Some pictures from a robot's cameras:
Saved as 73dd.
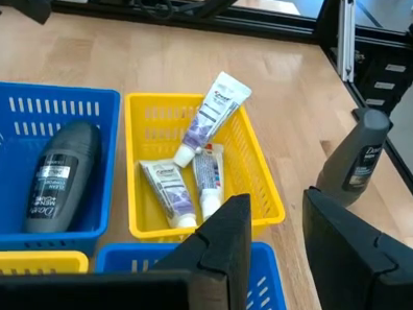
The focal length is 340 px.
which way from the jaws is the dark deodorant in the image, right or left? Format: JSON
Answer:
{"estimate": "left"}
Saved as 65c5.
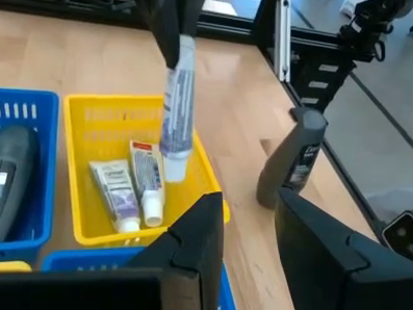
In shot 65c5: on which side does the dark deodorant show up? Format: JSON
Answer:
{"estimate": "right"}
